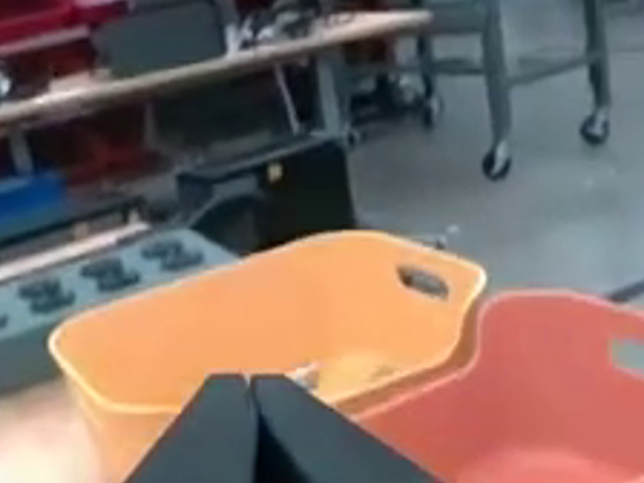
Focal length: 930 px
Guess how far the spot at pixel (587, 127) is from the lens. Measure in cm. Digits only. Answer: 413.7
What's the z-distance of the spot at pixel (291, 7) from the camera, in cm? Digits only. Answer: 341.2
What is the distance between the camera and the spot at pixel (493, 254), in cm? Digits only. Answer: 302.8
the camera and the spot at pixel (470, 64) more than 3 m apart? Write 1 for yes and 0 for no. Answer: 1
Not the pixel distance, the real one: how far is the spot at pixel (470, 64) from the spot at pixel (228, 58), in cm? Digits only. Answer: 127.8
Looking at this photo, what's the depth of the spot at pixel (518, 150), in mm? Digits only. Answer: 4097
